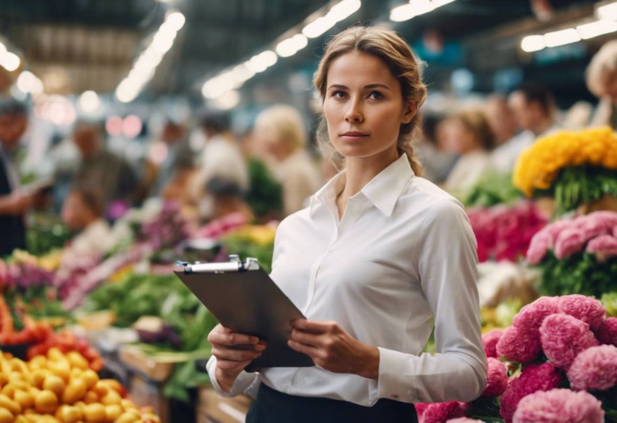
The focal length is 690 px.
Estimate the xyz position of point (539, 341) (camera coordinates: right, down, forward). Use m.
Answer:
(0.62, 0.35, 1.85)

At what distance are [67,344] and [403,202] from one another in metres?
1.92

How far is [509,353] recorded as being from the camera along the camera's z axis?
186cm

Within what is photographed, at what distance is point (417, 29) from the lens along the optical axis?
13.5 metres

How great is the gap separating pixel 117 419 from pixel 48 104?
19.3 meters

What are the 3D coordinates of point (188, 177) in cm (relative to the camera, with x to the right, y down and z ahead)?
(-132, -37, 757)

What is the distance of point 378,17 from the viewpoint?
320 inches

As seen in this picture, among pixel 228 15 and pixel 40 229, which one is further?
pixel 228 15

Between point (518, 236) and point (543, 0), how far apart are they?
18.6ft

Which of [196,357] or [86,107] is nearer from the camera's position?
[196,357]

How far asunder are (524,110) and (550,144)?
2478mm

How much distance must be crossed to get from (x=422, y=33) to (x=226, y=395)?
12361mm

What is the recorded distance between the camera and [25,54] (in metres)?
11.5

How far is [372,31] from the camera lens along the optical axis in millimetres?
1720

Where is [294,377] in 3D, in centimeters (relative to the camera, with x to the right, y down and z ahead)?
(-3, 41, 171)

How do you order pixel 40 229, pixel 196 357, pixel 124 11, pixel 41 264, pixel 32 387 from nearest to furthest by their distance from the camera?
pixel 32 387
pixel 196 357
pixel 41 264
pixel 40 229
pixel 124 11

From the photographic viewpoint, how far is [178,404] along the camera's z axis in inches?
138

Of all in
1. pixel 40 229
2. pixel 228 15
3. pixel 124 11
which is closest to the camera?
pixel 40 229

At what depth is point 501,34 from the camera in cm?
953

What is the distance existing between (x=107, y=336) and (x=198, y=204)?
9.32 ft

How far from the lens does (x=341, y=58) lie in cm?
170

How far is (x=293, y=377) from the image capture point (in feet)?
5.60

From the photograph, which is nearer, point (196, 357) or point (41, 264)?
point (196, 357)
